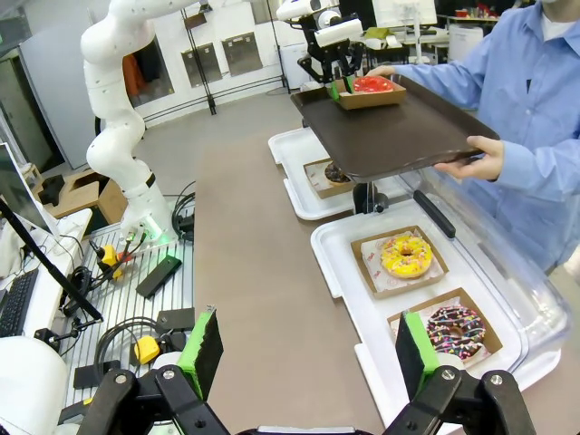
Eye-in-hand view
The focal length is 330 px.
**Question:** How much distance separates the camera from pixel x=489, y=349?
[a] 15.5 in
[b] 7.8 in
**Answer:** a

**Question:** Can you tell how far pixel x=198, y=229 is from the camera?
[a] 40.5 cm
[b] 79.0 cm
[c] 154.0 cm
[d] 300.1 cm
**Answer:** b

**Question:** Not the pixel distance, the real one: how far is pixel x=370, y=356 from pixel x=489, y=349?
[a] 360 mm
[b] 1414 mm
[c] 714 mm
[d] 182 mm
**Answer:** d

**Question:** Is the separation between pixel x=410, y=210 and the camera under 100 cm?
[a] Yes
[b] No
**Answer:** a

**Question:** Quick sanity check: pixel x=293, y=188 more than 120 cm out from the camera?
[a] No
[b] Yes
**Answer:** a

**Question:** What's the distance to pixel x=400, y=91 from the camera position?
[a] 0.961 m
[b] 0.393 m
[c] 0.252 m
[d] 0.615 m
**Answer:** d

